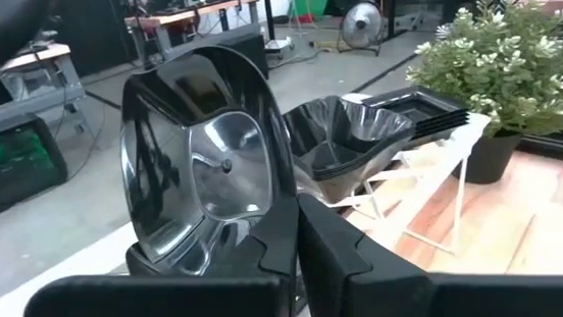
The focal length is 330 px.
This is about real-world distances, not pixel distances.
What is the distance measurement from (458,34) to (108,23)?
413.8 centimetres

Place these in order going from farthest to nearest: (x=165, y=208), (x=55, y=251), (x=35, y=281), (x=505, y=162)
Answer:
(x=55, y=251) > (x=505, y=162) > (x=35, y=281) > (x=165, y=208)

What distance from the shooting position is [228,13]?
3.378m

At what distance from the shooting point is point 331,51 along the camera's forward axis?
408.4 cm

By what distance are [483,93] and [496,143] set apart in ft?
0.257

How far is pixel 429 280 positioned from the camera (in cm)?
3.6

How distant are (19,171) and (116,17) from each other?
7.579 feet

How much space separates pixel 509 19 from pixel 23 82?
11.481ft

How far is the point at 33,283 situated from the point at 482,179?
0.482m

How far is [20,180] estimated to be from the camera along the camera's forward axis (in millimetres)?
2101

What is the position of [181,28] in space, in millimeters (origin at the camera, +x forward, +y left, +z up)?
(3138, 976, 1266)

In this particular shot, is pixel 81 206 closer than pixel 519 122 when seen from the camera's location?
No

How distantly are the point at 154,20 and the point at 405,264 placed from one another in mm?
3309

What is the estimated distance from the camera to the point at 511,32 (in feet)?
1.130

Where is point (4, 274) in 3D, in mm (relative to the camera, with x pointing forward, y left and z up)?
(1560, 1363, -573)

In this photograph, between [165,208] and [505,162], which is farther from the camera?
[505,162]

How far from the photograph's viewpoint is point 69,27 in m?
3.355

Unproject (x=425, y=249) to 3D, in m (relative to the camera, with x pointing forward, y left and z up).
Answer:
(0.365, -0.156, -0.098)

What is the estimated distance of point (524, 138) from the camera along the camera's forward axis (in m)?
0.489

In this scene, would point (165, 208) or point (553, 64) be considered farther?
point (553, 64)

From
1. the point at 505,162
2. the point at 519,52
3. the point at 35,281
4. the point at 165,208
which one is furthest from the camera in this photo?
the point at 505,162

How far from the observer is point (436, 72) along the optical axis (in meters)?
0.390

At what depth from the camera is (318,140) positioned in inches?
10.18
